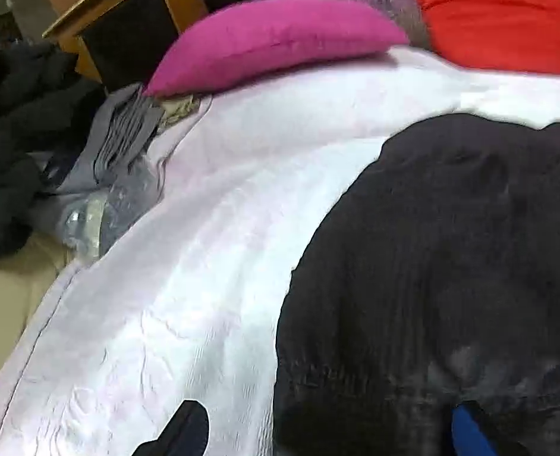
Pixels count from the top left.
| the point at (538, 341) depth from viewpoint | 4.3 in. |
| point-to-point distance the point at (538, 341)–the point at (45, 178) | 22.6 in. |
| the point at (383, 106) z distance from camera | 19.2 in. |
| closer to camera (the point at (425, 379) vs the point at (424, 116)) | The point at (425, 379). |
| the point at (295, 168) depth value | 17.5 in. |
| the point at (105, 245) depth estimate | 19.1 in. |
